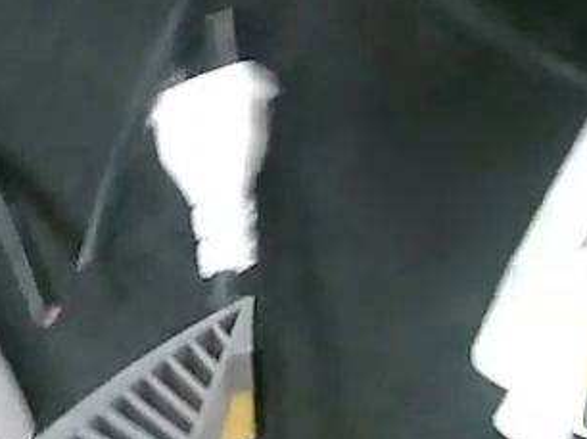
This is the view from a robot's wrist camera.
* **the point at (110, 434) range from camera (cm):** 9.9
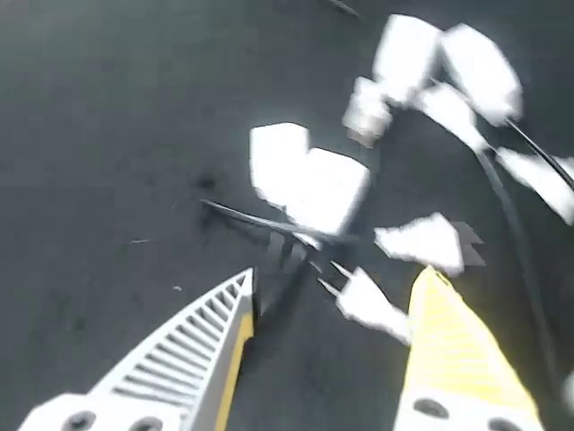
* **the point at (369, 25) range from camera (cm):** 29.9
